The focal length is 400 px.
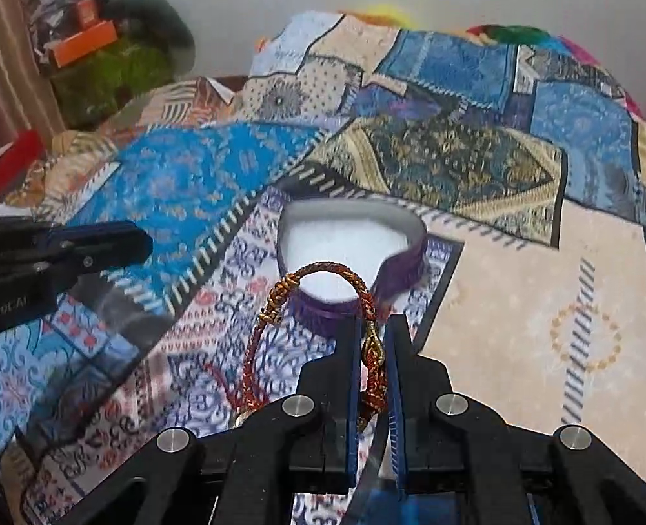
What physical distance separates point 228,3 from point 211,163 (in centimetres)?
144.3

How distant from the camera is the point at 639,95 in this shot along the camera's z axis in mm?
1123

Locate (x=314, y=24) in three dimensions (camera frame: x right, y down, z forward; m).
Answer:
(-0.028, -0.494, 0.731)

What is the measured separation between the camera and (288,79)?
2.168 feet

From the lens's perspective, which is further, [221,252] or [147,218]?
[147,218]

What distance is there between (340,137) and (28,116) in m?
1.80

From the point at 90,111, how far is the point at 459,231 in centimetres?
173.5

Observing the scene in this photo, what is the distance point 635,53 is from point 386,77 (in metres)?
1.24

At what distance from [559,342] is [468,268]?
8.4 cm

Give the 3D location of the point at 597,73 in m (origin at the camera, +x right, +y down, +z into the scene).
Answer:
(0.522, -0.357, 0.569)

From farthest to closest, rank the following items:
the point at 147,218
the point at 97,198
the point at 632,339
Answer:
1. the point at 97,198
2. the point at 147,218
3. the point at 632,339

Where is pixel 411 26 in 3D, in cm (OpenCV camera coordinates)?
(31.7, -88.0, 128.2)

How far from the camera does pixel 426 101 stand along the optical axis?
59.9 centimetres

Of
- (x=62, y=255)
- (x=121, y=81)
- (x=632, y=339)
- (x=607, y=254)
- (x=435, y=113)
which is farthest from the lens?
(x=121, y=81)

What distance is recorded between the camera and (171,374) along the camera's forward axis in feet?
0.78

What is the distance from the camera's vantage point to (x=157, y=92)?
1122 mm

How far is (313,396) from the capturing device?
0.09m

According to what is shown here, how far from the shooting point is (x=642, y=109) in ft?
3.79

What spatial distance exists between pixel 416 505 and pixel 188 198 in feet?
1.00

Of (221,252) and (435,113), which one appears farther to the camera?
(435,113)

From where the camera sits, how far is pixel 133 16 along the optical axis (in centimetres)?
129.5

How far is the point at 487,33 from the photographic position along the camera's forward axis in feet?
2.25

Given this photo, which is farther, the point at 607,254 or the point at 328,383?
the point at 607,254
